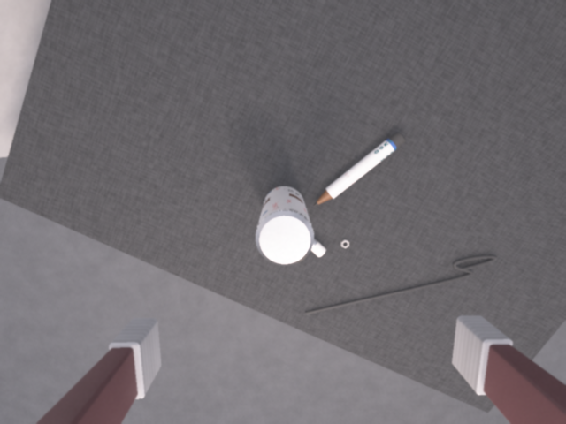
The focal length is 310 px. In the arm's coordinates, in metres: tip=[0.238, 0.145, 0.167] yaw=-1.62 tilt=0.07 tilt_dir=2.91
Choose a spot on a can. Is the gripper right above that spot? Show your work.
Can: pixel (284, 228)
Going straight down, the gripper lands at: (292, 216)
Gap right in the image ~ -0.007 m
Gap up in the image ~ -0.011 m
Image right, in the arm's axes = (cos(yaw), sin(yaw)) = (cos(-1.62), sin(-1.62)) = (-0.049, -0.999)
Image up, in the arm's axes = (-sin(yaw), cos(yaw)) = (0.999, -0.049)
Move = gap right * image right + gap up * image up = -0.007 * (-0.049, -0.999) + (-0.011) * (0.999, -0.049) = (-0.011, 0.008) m
Target = tip + move = (0.238, 0.145) + (-0.011, 0.008) = (0.227, 0.153) m
Distance to move = sqrt((-0.011)**2 + 0.008**2) = 0.014 m
Lined up (within 0.02 m)? 0.014 < 0.02, so yes
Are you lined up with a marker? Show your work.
Marker: pixel (362, 167)
Going straight down, the gripper lands at: (292, 216)
Gap right in the image ~ 0.088 m
Gap up in the image ~ 0.029 m
Image right, in the arm's axes = (cos(yaw), sin(yaw)) = (cos(-1.62), sin(-1.62)) = (-0.049, -0.999)
Image up, in the arm's axes = (-sin(yaw), cos(yaw)) = (0.999, -0.049)
Move = gap right * image right + gap up * image up = 0.088 * (-0.049, -0.999) + 0.029 * (0.999, -0.049) = (0.025, -0.089) m
Target = tip + move = (0.238, 0.145) + (0.025, -0.089) = (0.263, 0.056) m
Distance to move = sqrt(0.025**2 + (-0.089)**2) = 0.092 m
Lined up (within 0.02 m)? 0.092 >= 0.02, so no
